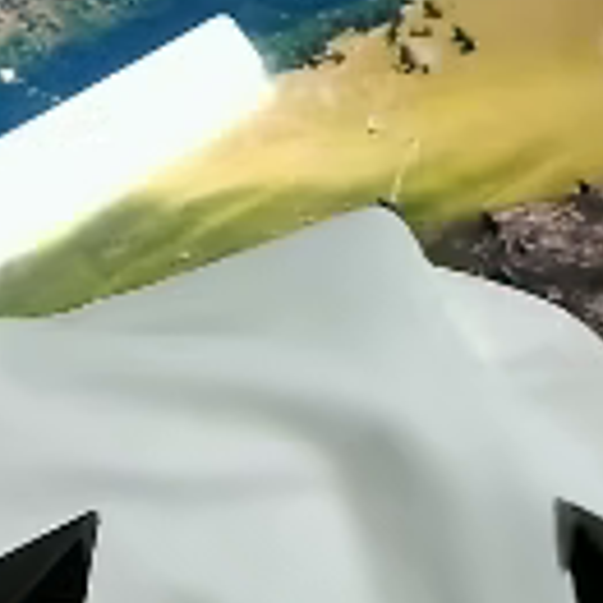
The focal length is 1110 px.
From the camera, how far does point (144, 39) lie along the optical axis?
1.558 feet

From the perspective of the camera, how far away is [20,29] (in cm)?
46.7

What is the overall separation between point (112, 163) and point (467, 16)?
0.580 ft

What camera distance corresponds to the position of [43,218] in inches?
17.46

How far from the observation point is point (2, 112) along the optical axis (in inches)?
17.84

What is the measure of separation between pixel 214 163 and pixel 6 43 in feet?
0.320

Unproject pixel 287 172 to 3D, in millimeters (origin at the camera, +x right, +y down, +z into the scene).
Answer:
(-6, -54, 472)

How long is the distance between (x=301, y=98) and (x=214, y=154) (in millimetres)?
47

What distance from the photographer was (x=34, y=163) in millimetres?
450

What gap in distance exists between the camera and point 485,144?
490 millimetres

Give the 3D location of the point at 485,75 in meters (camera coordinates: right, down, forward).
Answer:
(0.082, -0.100, 0.500)

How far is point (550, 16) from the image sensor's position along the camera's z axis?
20.48 inches

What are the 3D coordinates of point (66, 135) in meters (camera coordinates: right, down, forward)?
(-0.095, -0.067, 0.456)

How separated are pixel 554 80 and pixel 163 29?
175mm

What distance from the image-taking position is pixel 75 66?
0.465m

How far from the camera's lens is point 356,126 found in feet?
1.581
